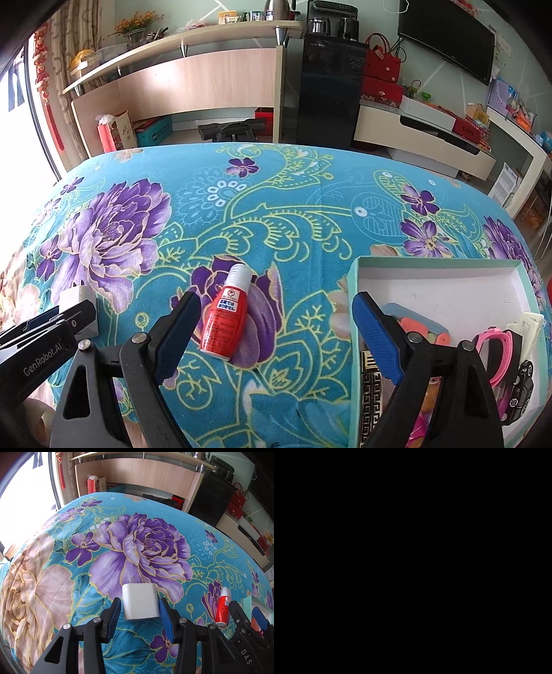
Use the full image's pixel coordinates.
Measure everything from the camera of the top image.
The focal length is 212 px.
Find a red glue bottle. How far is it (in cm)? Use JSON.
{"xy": [226, 322], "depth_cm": 13.3}
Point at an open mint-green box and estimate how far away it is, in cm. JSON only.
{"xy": [438, 263], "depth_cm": 15.3}
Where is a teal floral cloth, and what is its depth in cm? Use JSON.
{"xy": [276, 206], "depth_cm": 22.3}
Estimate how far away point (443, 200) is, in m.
0.243
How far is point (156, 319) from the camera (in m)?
0.142
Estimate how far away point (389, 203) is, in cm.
23.4
